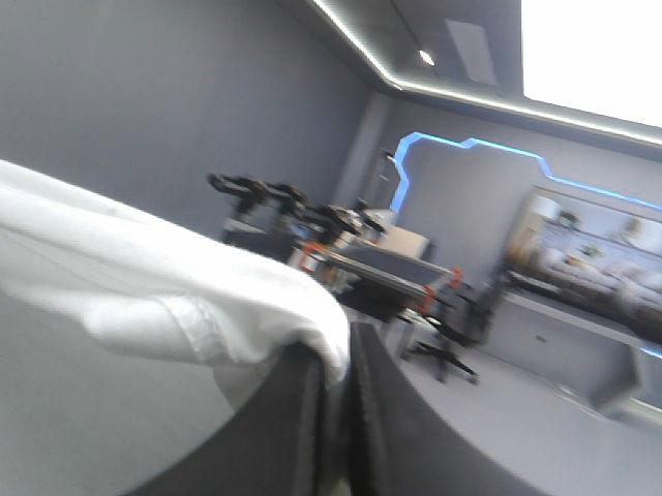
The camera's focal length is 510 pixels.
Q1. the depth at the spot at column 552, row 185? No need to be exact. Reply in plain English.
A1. Along the camera's viewing axis, the spot at column 552, row 185 is 12 feet out.

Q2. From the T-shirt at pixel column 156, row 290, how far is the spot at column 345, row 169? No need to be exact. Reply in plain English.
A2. Measured in 3D, the distance from the T-shirt at pixel column 156, row 290 to the spot at column 345, row 169 is 15 feet.

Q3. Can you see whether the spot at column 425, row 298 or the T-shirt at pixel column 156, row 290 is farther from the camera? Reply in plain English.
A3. Measured from the camera, the farther of the spot at column 425, row 298 and the T-shirt at pixel column 156, row 290 is the spot at column 425, row 298.

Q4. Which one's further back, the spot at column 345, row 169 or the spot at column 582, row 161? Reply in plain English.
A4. Given the spot at column 345, row 169 and the spot at column 582, row 161, the farther one from the lens is the spot at column 345, row 169.

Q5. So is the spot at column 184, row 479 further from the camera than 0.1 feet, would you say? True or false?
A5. true

